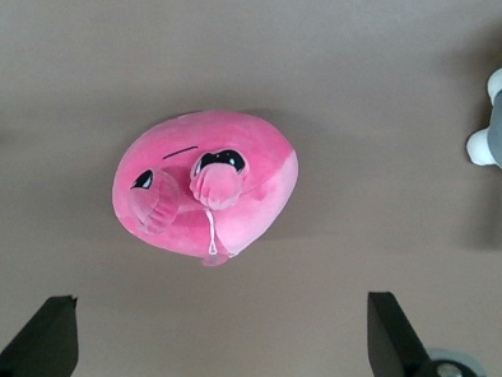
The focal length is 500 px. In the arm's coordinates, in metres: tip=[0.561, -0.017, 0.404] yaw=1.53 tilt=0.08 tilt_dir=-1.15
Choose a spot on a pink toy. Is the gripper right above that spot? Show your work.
Pink toy: at (205, 184)
Where the gripper would land: (264, 134)
Offset right in the image ≈ -0.042 m
Offset up in the image ≈ -0.023 m
Image right, in the arm's axes = (cos(yaw), sin(yaw)) = (cos(1.53), sin(1.53)) = (0.041, 0.999)
Image up, in the arm's axes = (-sin(yaw), cos(yaw)) = (-0.999, 0.041)
Move = offset right × image right + offset up × image up = -0.042 × (0.041, 0.999) + (-0.023) × (-0.999, 0.041) = (0.021, -0.043) m
Goal = tip + move = (0.561, -0.017) + (0.021, -0.043) = (0.582, -0.060) m
Length of the move = √(0.021² + (-0.043)²) = 0.048 m
Lined up (within 0.02 m)? 0.048 ≥ 0.02, so no
